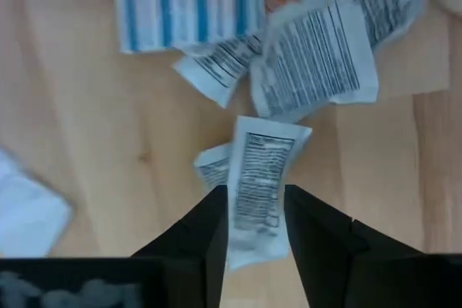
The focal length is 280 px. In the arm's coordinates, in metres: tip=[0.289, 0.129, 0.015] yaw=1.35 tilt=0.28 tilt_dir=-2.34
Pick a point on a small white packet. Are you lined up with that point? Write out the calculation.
Small white packet: at (17, 214)
Going straight down, the gripper lands at: (268, 186)
Offset right in the image ≈ -0.143 m
Offset up in the image ≈ -0.028 m
Image right, in the arm's axes = (cos(yaw), sin(yaw)) = (cos(1.35), sin(1.35)) = (0.219, 0.976)
Image up, in the arm's axes = (-sin(yaw), cos(yaw)) = (-0.976, 0.219)
Move = offset right × image right + offset up × image up = -0.143 × (0.219, 0.976) + (-0.028) × (-0.976, 0.219) = (-0.004, -0.146) m
Goal = tip + move = (0.289, 0.129) + (-0.004, -0.146) = (0.285, -0.017) m
Distance to move = √((-0.004)² + (-0.146)²) = 0.146 m
Lined up (within 0.02 m)? 0.146 ≥ 0.02, so no
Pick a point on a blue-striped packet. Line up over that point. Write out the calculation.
Blue-striped packet: at (162, 25)
Going straight down, the gripper lands at: (268, 186)
Offset right in the image ≈ -0.045 m
Offset up in the image ≈ 0.068 m
Image right, in the arm's axes = (cos(yaw), sin(yaw)) = (cos(1.35), sin(1.35)) = (0.219, 0.976)
Image up, in the arm's axes = (-sin(yaw), cos(yaw)) = (-0.976, 0.219)
Move = offset right × image right + offset up × image up = -0.045 × (0.219, 0.976) + 0.068 × (-0.976, 0.219) = (-0.076, -0.029) m
Goal = tip + move = (0.289, 0.129) + (-0.076, -0.029) = (0.213, 0.100) m
Distance to move = √((-0.076)² + (-0.029)²) = 0.081 m
Lined up to begin with (within 0.02 m)? 0.081 ≥ 0.02, so no
